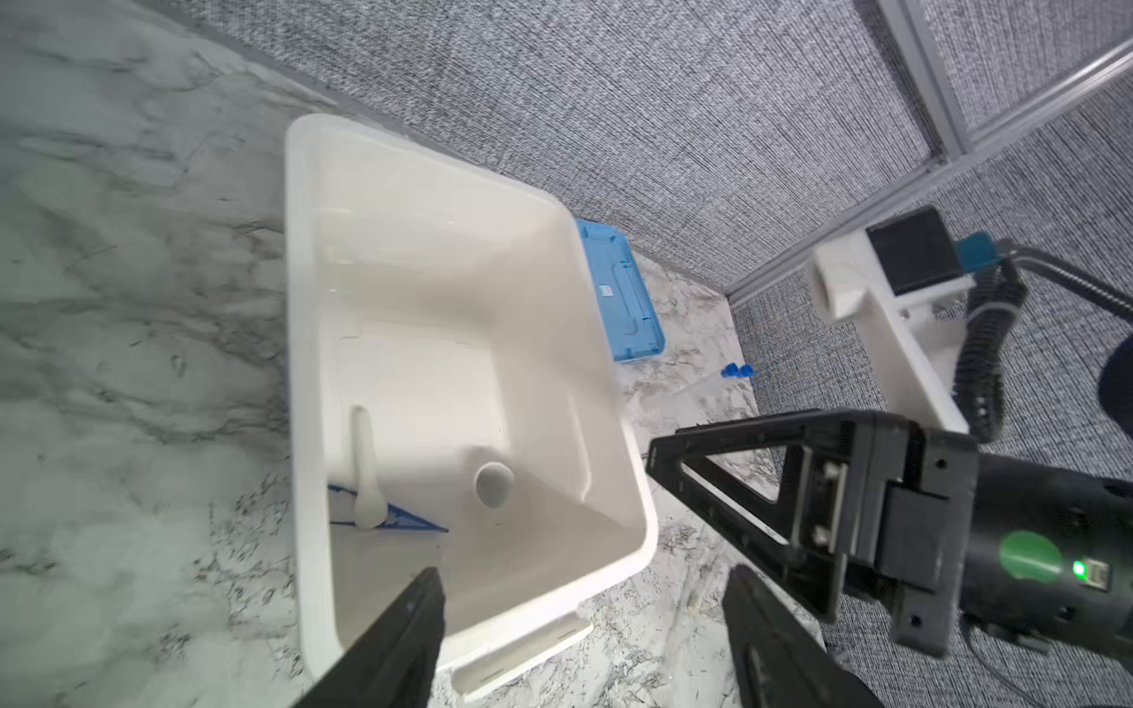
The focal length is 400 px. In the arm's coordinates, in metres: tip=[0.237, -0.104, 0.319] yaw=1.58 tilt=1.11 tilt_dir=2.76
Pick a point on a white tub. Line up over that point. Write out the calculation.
White tub: at (446, 323)
Spot straight below the gripper: (333, 599)
Error right in the picture ≈ 0.046 m
Error up in the picture ≈ 0.264 m
Picture right, in the arm's axes = (cos(yaw), sin(yaw)) = (cos(1.58), sin(1.58)) = (-0.009, 1.000)
Picture up, in the arm's axes = (-sin(yaw), cos(yaw)) = (-1.000, -0.009)
Move = error right × picture right + error up × picture up = 0.046 × (-0.009, 1.000) + 0.264 × (-1.000, -0.009) = (-0.264, 0.044) m
Target = tip + move = (0.237, -0.104) + (-0.264, 0.044) = (-0.027, -0.060) m
Length of the move = √((-0.264)² + 0.044²) = 0.268 m
Lined up before the move (within 0.02 m)? 0.268 ≥ 0.02, so no
